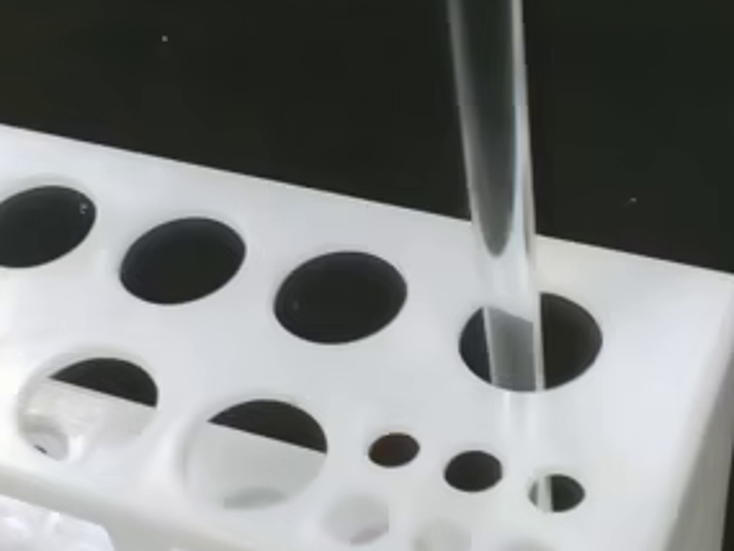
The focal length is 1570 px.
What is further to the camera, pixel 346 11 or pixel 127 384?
pixel 346 11

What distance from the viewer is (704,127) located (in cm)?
39.5

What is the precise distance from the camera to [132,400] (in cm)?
35.1

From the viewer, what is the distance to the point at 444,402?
23.4 cm

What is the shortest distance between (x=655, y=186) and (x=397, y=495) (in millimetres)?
180

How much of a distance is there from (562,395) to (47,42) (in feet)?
0.842

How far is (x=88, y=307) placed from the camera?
25.4 cm

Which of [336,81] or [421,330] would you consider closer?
[421,330]

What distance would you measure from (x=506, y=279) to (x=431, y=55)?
21.8 centimetres

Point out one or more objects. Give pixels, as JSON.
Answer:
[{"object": "rod", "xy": [482, 83]}]

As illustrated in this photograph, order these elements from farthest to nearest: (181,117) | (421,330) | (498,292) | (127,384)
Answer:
(181,117) > (127,384) > (421,330) > (498,292)

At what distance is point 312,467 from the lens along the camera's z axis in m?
0.331

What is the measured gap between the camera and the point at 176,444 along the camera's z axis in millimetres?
233

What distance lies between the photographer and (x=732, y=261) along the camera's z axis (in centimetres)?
36.6

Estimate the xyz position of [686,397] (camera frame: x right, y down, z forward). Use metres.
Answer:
(0.046, 0.018, 0.230)

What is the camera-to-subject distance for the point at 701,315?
24.0 cm

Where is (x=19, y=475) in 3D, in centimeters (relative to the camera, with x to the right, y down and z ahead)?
(-5.2, 3.0, 23.1)

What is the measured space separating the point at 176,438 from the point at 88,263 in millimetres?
42
